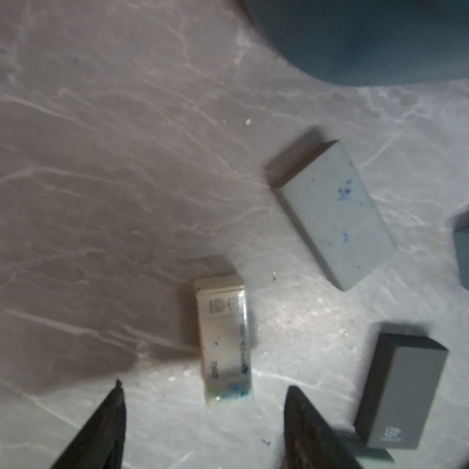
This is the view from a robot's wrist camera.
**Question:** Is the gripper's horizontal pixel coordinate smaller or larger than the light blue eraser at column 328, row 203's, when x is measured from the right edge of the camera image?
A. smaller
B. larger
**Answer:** B

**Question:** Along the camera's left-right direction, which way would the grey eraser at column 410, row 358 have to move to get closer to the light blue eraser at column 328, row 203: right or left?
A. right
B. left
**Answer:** B

